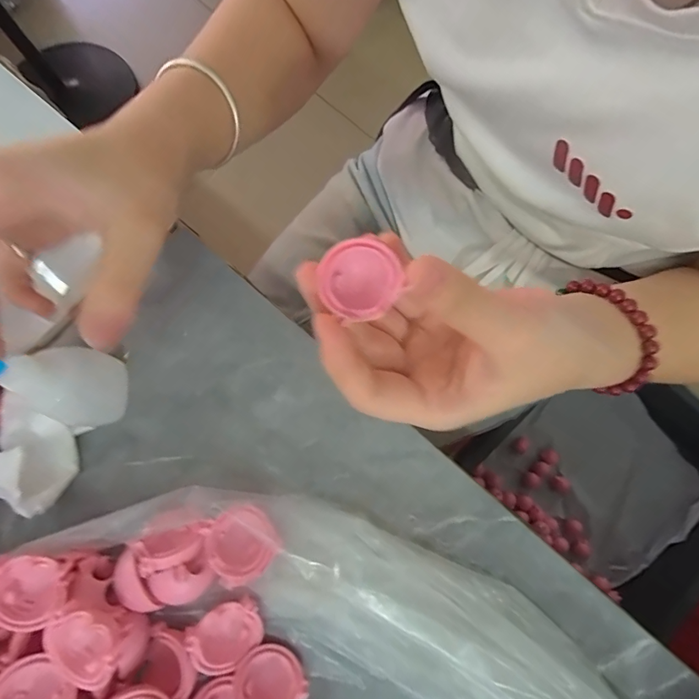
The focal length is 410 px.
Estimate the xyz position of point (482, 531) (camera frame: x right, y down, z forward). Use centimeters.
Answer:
(6.6, 9.1, 20.5)

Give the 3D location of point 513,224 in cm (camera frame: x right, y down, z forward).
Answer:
(12.9, -9.9, 32.5)

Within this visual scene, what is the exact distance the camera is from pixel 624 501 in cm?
78.5

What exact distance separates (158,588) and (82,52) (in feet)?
5.202

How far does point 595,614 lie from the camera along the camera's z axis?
7.73 inches

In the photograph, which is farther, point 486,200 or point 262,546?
point 486,200

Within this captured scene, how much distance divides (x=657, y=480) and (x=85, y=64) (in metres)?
1.793

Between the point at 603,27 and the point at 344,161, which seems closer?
the point at 603,27

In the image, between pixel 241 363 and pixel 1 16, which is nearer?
pixel 241 363

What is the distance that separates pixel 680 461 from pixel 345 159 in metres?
0.841

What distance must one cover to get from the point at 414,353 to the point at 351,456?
6.7 cm

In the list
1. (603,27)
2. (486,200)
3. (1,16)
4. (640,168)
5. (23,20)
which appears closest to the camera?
(603,27)

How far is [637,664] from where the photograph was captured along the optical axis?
19.2cm

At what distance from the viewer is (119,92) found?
1.273 m

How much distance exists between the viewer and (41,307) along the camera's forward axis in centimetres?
20.6

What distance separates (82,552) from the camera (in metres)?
0.183

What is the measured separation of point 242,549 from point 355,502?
0.057 metres

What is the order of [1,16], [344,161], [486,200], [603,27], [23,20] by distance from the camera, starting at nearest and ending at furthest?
[603,27]
[486,200]
[344,161]
[1,16]
[23,20]

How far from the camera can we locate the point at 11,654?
0.164m

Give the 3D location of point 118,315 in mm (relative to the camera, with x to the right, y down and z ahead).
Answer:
(-99, -15, 176)

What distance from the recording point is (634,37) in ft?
0.572

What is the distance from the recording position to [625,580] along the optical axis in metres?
0.759

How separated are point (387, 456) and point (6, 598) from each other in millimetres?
171
